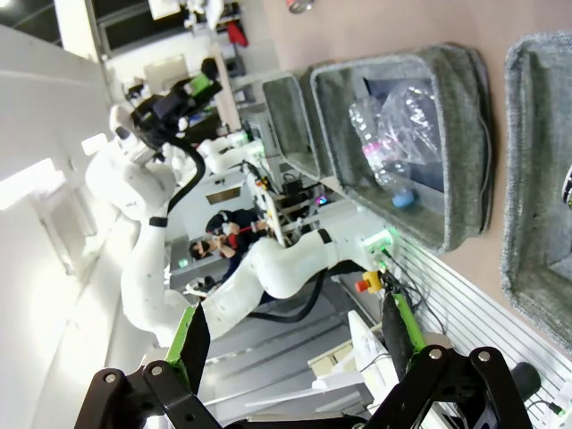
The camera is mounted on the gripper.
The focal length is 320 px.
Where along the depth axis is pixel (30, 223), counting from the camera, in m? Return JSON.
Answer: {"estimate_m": 2.0}
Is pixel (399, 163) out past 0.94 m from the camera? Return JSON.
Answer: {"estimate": false}
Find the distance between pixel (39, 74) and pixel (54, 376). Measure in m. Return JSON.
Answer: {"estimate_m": 3.1}
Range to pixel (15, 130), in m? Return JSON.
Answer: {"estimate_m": 2.1}
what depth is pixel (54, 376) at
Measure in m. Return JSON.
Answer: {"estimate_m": 1.6}
